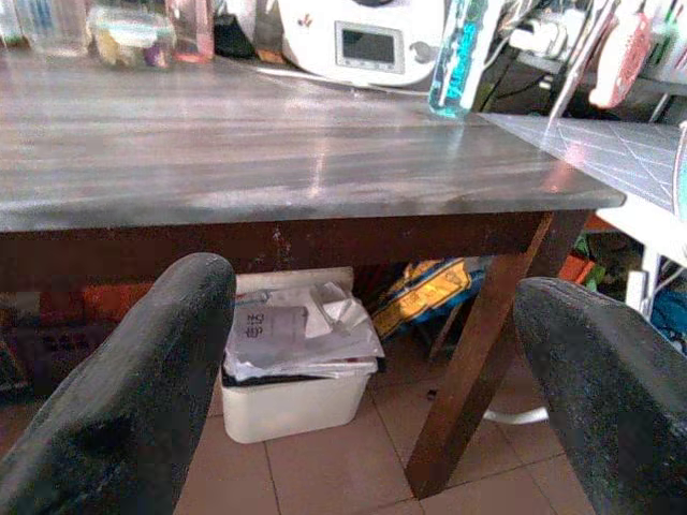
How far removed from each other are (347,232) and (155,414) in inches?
13.81

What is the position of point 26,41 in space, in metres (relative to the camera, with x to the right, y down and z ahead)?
(-0.451, -0.304, 0.609)

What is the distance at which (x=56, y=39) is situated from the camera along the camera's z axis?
609 mm

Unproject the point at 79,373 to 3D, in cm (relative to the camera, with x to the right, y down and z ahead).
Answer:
(-3.9, 1.7, 6.3)

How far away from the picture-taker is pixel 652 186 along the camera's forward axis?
0.523 metres

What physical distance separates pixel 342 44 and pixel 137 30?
297mm

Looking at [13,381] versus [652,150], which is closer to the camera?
[652,150]

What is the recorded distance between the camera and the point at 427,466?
0.822m

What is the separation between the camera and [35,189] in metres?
0.303

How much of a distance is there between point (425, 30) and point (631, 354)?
78.1cm

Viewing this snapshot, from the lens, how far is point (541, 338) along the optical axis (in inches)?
3.65

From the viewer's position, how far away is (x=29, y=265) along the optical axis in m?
0.329

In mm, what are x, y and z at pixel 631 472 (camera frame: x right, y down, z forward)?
(43, 33, 66)

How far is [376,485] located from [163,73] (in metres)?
0.836

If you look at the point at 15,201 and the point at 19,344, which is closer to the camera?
the point at 15,201

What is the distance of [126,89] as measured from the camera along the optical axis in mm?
521

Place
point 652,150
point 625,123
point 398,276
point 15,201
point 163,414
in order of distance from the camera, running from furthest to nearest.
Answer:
point 398,276 > point 625,123 > point 652,150 > point 15,201 > point 163,414

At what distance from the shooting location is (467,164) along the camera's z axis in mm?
475

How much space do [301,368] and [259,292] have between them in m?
0.205

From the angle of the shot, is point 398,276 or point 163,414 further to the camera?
point 398,276

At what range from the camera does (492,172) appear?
1.534 feet

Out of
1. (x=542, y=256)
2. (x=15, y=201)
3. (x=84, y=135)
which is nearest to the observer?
(x=15, y=201)

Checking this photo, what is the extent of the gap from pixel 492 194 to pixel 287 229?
197 mm
